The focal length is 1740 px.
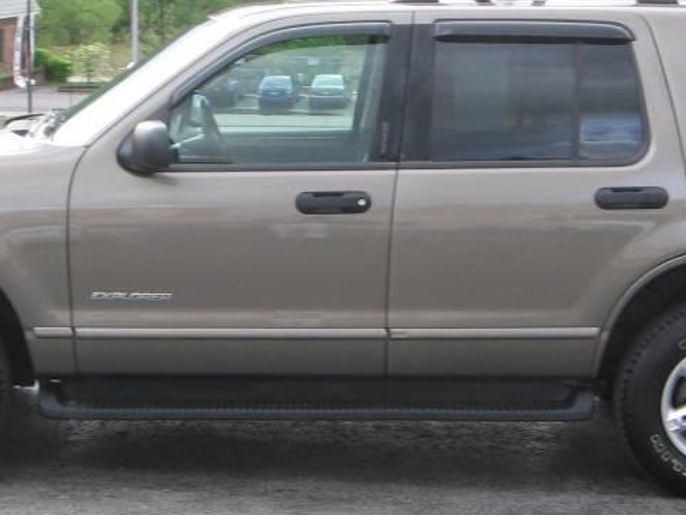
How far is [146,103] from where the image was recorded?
6654 millimetres

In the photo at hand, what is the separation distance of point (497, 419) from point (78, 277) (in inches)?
67.0

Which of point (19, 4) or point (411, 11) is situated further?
point (19, 4)

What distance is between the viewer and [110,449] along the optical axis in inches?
292

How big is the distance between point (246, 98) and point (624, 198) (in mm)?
1489

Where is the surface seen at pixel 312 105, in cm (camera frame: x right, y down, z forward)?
(-12, -59, 671)

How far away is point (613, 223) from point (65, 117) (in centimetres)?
225

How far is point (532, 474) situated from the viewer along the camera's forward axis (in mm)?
7141

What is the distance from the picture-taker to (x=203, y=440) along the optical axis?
7585mm

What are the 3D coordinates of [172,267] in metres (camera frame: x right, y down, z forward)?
(-0.64, 0.04, 6.55)

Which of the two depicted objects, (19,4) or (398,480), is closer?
(398,480)

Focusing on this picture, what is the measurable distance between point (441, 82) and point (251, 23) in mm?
763

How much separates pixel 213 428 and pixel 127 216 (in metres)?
1.61

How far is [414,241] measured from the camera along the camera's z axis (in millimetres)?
6557

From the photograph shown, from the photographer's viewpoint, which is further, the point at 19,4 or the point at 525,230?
the point at 19,4

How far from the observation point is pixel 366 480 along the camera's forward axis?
22.9ft

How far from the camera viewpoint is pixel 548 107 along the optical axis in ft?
22.1

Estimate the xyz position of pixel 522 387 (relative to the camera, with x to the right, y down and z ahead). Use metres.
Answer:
(0.70, 0.51, 6.76)

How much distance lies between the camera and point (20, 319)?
21.7 ft

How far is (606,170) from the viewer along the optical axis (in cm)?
664

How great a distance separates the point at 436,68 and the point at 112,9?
57.4 metres
